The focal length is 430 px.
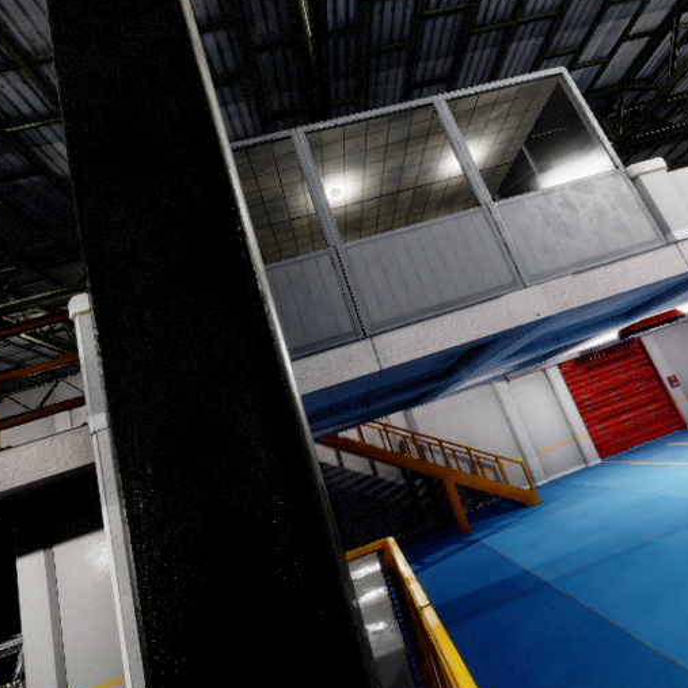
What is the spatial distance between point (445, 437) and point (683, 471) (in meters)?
7.19

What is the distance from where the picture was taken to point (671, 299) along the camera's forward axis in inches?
289

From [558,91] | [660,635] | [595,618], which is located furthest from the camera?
[558,91]

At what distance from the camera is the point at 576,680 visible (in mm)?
4937

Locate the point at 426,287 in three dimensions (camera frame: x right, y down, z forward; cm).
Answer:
(99, -69, 502)

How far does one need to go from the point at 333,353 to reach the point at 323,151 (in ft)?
10.2

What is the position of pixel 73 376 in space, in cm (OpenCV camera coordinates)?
(-993, 112, 1690)

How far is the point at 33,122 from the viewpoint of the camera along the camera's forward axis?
666 cm

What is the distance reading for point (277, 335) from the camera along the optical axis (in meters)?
1.26

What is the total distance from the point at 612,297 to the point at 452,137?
289cm

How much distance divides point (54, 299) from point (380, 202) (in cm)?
712

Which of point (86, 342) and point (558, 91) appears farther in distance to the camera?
point (558, 91)

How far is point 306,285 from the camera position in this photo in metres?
5.04

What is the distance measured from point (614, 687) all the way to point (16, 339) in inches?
609

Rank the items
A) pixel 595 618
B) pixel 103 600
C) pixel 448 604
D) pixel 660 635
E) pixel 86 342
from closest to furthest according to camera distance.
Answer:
pixel 86 342 → pixel 660 635 → pixel 595 618 → pixel 103 600 → pixel 448 604

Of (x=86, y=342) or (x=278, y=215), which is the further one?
(x=278, y=215)

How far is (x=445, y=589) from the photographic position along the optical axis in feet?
29.7

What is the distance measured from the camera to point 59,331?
13371 mm

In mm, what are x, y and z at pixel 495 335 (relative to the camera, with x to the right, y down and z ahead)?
(1802, -111, 5004)

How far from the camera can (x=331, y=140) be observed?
5882 millimetres

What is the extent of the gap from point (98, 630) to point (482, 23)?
39.1 ft

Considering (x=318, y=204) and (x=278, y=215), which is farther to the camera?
(x=278, y=215)

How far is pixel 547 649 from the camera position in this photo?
571 centimetres
